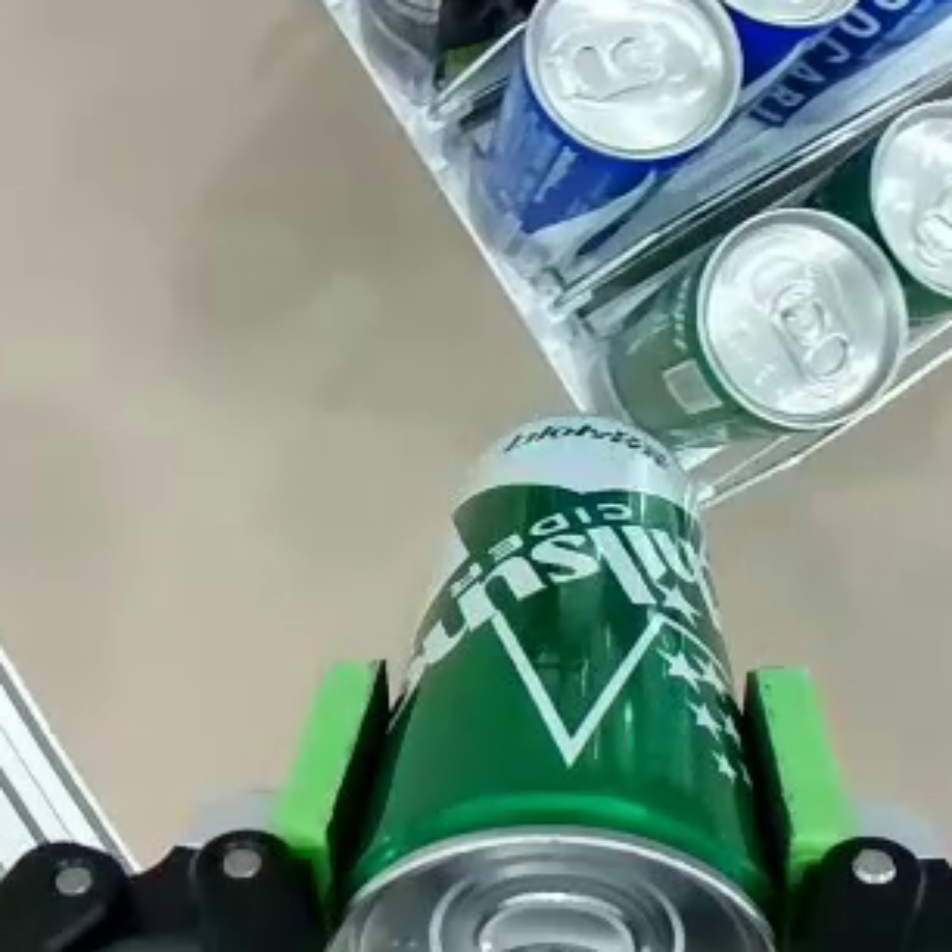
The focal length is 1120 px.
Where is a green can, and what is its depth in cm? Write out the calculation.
Position in the image: (773, 337)
Opposite edges: (698, 262), (826, 426)
Size in the image = √((826 − 698)² + (426 − 262)²) = 208 px
Physical size ≈ 4.8 cm
Depth = focal length × physical size / size in the image = 1120 × 4.8 / 208 = 25.8 cm
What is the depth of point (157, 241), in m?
0.375
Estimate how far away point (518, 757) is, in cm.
10.6
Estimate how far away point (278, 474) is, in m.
0.375
